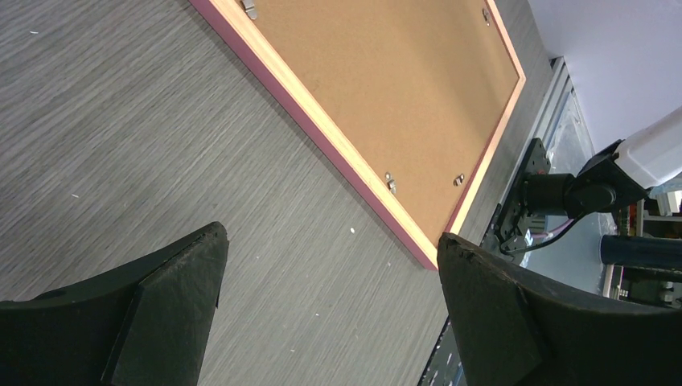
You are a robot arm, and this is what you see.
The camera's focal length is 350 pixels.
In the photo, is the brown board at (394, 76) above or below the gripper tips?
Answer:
Above
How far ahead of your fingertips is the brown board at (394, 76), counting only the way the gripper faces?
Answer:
23.5 centimetres
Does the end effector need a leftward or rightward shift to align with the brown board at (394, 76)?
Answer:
Right
